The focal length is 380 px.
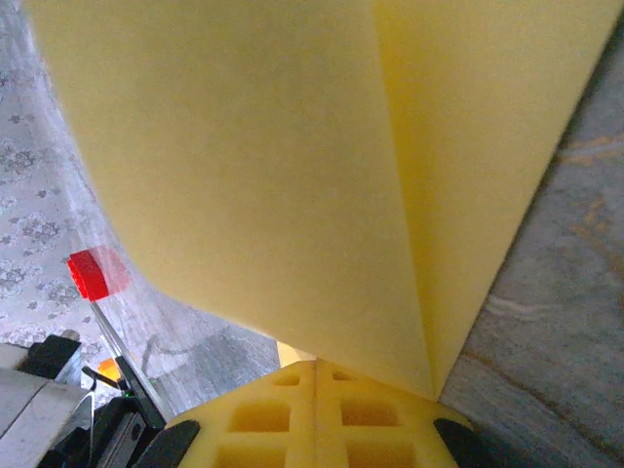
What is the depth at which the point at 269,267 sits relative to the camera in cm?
9.6

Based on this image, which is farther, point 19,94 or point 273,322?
point 19,94

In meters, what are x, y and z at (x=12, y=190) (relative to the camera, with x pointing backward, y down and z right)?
(-0.574, -0.067, -0.459)

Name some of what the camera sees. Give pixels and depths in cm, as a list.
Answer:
- creased paper (292, 175): 7.6 cm
- red block (90, 272): 39.8 cm

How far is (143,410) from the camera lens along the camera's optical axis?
16.0 cm

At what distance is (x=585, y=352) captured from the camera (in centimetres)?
4.6

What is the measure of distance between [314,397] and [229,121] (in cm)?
6.2

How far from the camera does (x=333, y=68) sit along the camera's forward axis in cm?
6.0

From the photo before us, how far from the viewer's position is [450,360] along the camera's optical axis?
0.063m

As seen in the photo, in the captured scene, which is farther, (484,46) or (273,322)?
(273,322)

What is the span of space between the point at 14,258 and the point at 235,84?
27.02 inches

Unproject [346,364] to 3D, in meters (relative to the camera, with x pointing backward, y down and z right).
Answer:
(-0.085, 0.029, 0.007)

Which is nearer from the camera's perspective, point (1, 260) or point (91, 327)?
point (1, 260)

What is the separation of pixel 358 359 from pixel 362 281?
2.0cm

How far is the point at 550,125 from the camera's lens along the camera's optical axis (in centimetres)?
4.1

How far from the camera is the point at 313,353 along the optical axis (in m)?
0.094

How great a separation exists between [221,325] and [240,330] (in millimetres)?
18

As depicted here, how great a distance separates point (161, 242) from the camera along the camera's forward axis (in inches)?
6.08
